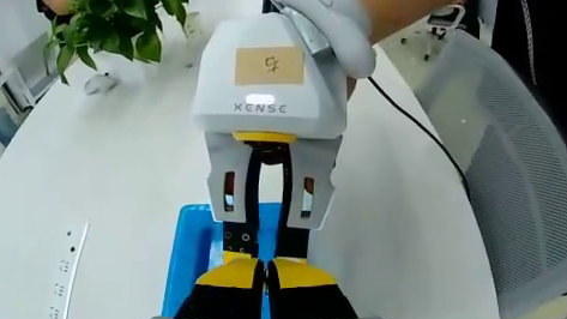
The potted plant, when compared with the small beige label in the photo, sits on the left.
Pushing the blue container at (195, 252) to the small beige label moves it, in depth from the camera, closer
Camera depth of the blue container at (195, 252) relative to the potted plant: closer.
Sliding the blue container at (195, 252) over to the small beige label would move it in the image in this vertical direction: up.
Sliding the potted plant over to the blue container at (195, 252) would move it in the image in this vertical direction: down.
